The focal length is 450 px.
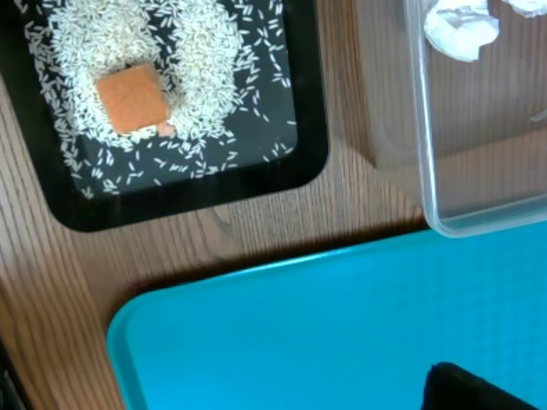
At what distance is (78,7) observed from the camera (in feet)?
0.888

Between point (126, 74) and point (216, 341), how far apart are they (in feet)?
0.748

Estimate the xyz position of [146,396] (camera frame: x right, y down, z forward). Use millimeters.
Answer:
(-112, 170, 380)

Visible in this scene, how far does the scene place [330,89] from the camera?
1.084ft

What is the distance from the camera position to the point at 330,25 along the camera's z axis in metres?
0.315

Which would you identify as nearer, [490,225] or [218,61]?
[490,225]

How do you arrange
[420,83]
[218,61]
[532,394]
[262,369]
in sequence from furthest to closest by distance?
[532,394] → [262,369] → [218,61] → [420,83]

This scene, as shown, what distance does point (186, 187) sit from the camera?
12.75 inches

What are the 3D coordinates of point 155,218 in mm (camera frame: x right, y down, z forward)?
(-84, 9, 312)

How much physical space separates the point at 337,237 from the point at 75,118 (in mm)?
218

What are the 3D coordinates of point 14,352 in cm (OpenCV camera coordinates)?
(-21.3, 12.2, 34.1)

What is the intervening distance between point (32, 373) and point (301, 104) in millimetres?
308

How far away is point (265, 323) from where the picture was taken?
38.2 centimetres

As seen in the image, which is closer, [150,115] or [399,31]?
[399,31]

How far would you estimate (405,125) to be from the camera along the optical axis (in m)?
0.278

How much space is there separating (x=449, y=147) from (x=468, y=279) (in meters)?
0.121

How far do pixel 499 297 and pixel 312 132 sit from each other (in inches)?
9.41

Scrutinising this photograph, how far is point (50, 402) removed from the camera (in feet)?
1.194

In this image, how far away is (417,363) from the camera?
0.431 meters

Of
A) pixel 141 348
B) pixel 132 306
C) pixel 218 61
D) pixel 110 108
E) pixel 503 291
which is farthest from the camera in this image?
pixel 503 291

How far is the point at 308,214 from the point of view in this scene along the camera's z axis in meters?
0.359

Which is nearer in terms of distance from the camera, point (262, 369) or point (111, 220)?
point (111, 220)

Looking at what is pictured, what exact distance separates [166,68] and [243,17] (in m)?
0.060
